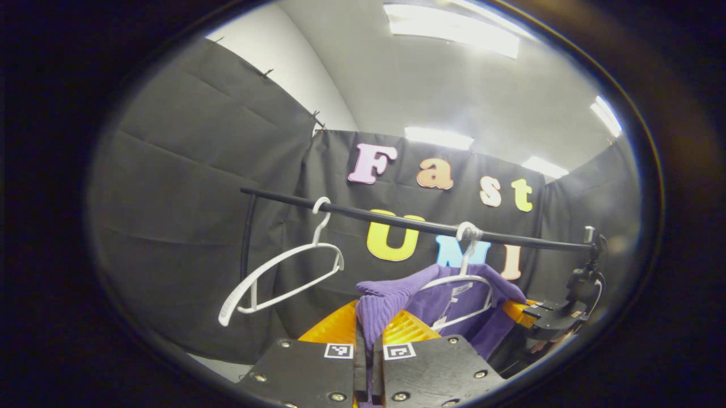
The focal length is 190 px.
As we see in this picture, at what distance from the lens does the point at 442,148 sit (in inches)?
47.01

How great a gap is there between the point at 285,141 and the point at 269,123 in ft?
0.632

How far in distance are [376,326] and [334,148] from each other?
1.344m

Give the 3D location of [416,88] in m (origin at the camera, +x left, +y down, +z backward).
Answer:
(-0.712, -1.803, -1.851)

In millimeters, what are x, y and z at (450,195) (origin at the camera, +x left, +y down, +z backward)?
(-571, -90, -1078)

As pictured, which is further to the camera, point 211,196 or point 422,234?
point 422,234

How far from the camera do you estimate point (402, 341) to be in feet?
0.231

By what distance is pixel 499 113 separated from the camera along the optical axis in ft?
5.222

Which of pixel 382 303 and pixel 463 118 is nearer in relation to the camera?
pixel 382 303

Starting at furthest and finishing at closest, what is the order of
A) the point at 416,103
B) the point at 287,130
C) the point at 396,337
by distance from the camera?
the point at 416,103 > the point at 287,130 > the point at 396,337

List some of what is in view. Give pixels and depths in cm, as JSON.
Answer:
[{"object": "rail", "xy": [397, 221], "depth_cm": 29.6}]

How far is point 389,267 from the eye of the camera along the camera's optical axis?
0.992 meters

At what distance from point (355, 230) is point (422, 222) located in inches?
31.87

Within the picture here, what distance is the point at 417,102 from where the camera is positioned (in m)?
2.128

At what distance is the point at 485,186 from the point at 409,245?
70.8cm

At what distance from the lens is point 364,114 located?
8.967ft

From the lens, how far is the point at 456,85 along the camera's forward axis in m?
1.520

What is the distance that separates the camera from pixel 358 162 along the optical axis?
48.01 inches
